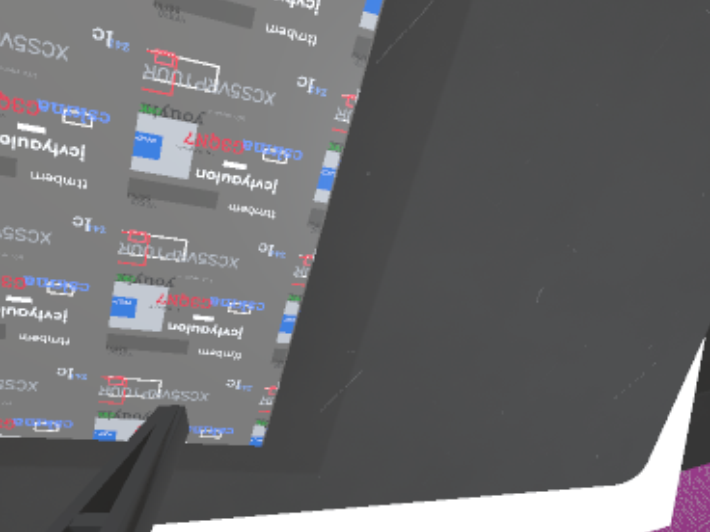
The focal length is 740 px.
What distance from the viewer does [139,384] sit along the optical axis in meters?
0.287

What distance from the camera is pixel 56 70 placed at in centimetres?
22.7

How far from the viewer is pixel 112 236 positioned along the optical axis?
256mm

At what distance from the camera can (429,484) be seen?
0.390 metres

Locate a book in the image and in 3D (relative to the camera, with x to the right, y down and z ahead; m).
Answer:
(72, 116), at (-0.086, -0.045, 0.234)

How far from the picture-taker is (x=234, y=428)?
308mm

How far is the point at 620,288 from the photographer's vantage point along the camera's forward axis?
35.2 centimetres

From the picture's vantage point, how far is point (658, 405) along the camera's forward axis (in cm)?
40.1

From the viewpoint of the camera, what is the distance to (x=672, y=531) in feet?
6.810
